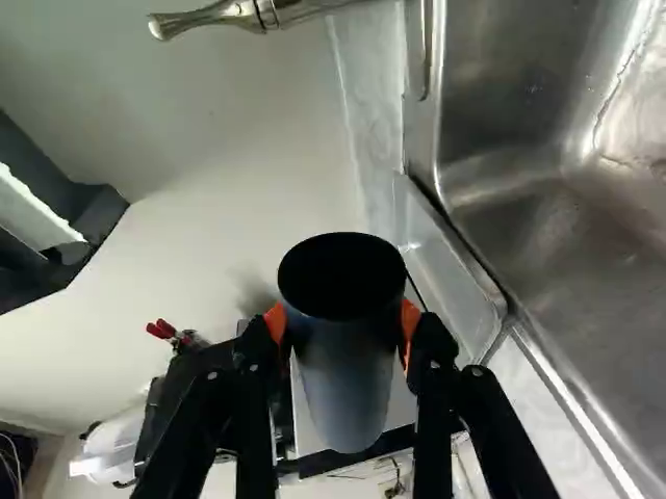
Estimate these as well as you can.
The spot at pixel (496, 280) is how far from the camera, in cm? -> 28.6 centimetres
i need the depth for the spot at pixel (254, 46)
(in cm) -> 34.9 centimetres
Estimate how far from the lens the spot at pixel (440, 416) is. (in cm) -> 10.0 centimetres
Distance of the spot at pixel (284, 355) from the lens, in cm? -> 14.7 centimetres
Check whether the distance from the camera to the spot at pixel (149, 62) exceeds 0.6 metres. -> nope
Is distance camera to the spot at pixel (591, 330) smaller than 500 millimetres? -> yep
